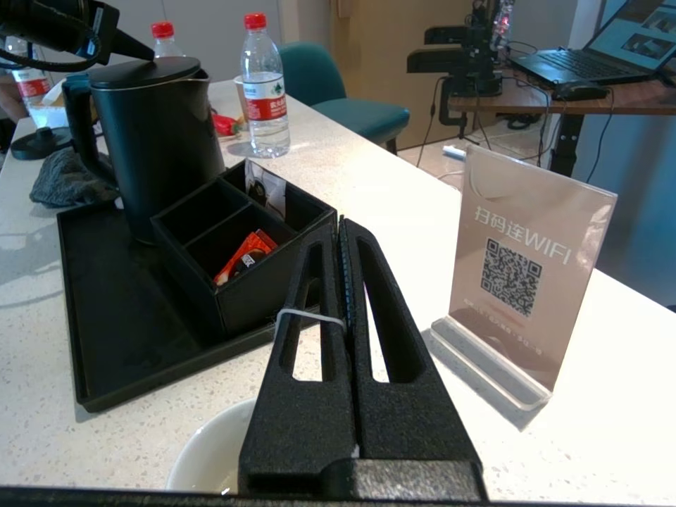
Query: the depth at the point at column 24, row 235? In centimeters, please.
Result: ~57.8 centimeters
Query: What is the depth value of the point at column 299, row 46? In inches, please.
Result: ~68.4 inches
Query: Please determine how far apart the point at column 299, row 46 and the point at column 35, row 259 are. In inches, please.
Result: ~57.9 inches
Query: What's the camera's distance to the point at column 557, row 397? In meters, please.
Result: ~0.329 meters
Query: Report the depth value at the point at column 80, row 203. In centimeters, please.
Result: ~62.5 centimeters
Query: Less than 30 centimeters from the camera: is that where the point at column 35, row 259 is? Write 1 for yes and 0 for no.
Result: 0
